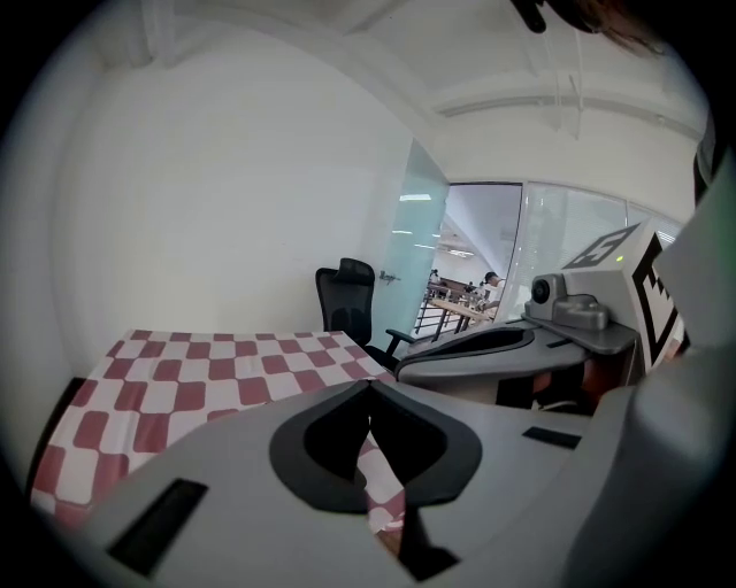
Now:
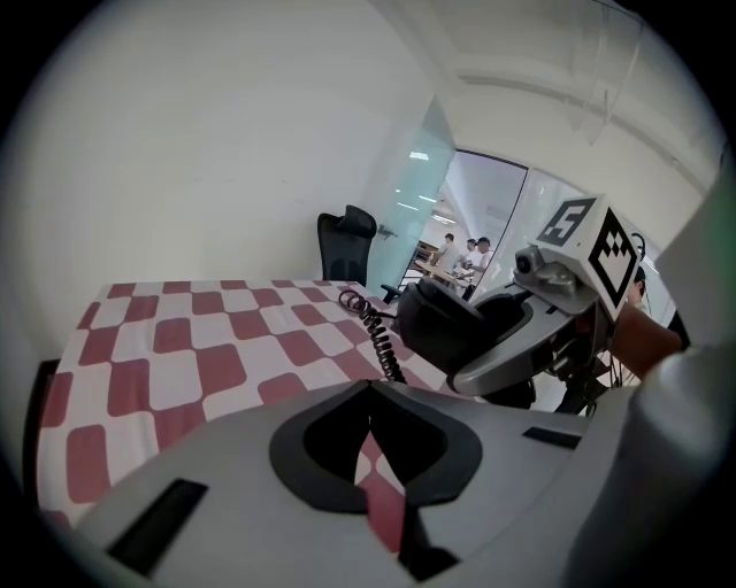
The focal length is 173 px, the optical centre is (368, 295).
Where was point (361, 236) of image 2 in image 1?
[362, 284]
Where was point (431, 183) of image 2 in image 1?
[430, 222]
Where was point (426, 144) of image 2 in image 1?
[414, 186]
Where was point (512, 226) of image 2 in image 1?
[519, 247]
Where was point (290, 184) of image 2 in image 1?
[287, 245]
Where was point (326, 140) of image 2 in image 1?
[315, 203]
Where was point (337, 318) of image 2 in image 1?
[299, 369]
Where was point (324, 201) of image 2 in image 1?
[321, 256]
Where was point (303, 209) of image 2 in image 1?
[300, 266]
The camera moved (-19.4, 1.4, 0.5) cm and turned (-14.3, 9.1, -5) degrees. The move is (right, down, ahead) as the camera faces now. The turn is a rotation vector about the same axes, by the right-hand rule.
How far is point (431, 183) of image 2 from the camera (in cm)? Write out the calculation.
In image 1: (430, 222)
Lens distortion: too large to triangulate
Depth ≈ 167.2 cm
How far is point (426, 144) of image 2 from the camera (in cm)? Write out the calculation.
In image 1: (414, 186)
Lens distortion: too large to triangulate
Depth ≈ 128.0 cm
